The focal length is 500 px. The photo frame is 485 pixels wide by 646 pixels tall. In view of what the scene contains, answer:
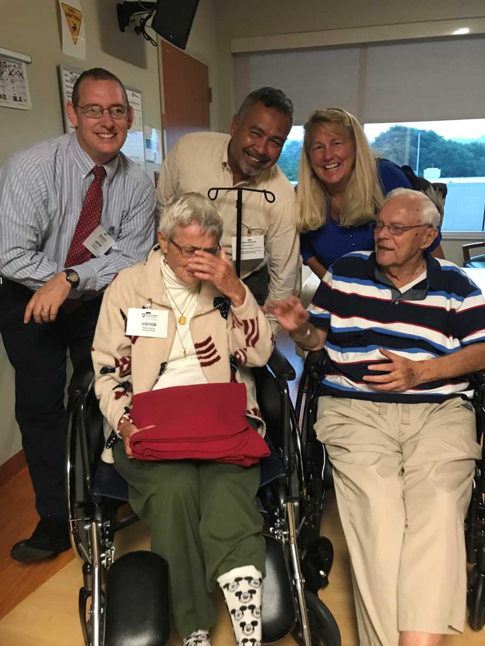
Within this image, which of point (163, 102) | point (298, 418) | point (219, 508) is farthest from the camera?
point (163, 102)

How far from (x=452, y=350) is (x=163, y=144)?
286cm

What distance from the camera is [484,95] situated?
14.8 feet

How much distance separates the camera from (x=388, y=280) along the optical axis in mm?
1679

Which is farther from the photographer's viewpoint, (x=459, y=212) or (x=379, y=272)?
(x=459, y=212)

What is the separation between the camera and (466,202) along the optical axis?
500cm

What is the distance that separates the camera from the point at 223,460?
4.65ft

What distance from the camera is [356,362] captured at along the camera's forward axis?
1664 mm

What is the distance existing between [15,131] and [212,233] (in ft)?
4.36

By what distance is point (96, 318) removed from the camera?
1883 mm

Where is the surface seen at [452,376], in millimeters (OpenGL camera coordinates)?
(670, -170, -1590)

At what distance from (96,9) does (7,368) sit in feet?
6.71

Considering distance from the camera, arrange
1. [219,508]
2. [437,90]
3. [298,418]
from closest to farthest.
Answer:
[219,508] < [298,418] < [437,90]

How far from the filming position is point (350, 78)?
472 cm

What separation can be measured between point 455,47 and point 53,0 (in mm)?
3577

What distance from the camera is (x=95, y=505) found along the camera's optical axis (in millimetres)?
1396

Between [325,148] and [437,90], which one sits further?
[437,90]

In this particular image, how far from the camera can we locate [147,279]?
5.15 ft

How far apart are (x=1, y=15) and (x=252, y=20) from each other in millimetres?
3139

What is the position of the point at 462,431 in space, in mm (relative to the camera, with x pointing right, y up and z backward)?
(675, -333, -1536)

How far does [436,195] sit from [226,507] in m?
1.40

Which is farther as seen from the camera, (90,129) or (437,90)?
(437,90)

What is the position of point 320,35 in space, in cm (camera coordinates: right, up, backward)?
(71, 261, -454)
